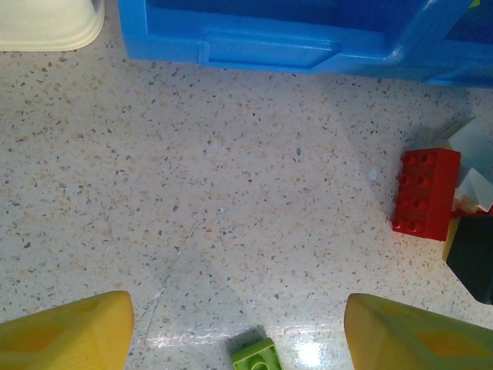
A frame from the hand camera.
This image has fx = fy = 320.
> To push the red lego near (430, 169) off the farther of the photo's left and right edges, which side of it do I poke, left or right?
right
> If the picture were reflected across its vertical centre line, is the red lego near (430, 169) then to the right or left of the green lego near (258, 365)?
left
